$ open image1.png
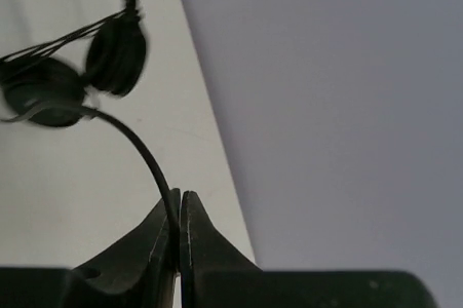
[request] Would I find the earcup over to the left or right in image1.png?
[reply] left
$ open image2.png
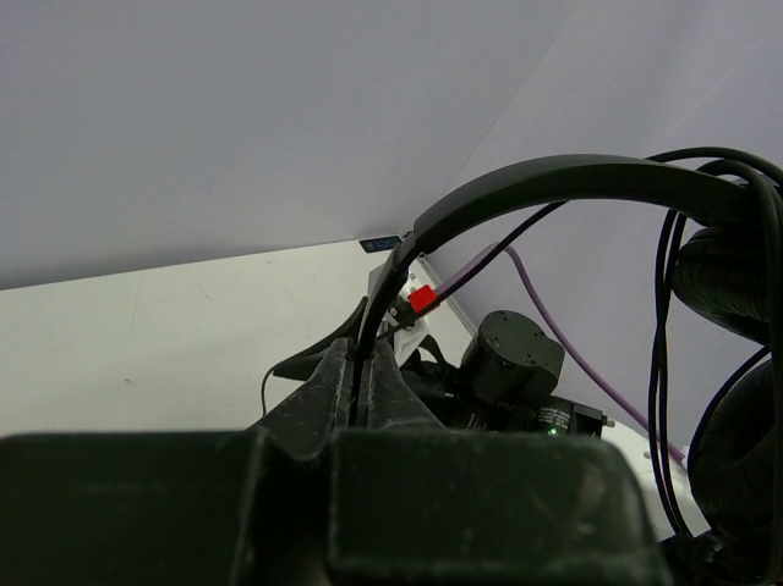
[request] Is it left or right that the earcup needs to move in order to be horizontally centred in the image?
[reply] left
